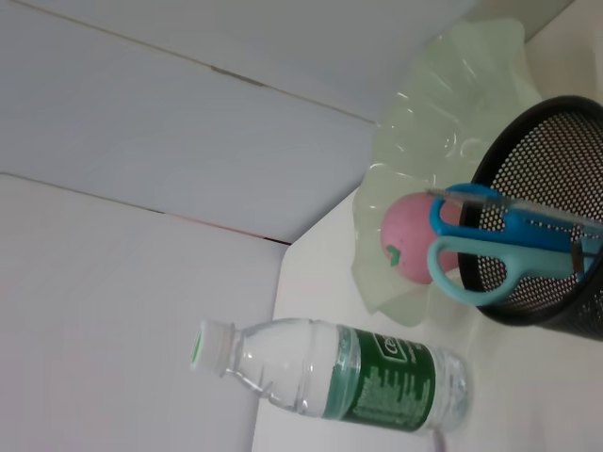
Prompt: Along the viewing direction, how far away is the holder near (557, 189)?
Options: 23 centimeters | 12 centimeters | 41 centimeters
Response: 23 centimeters

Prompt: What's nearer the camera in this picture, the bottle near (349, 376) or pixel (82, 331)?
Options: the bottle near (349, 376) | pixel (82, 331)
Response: the bottle near (349, 376)

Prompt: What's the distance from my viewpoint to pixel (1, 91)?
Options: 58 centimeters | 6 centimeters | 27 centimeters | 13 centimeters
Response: 58 centimeters

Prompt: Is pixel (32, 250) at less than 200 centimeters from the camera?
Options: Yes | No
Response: Yes

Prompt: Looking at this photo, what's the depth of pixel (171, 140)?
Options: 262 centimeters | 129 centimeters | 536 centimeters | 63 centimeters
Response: 63 centimeters

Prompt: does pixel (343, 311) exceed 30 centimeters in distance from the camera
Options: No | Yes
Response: Yes

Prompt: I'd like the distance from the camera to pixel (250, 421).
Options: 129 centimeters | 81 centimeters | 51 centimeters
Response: 81 centimeters

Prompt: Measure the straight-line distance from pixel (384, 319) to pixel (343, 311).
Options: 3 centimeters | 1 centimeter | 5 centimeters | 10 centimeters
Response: 10 centimeters

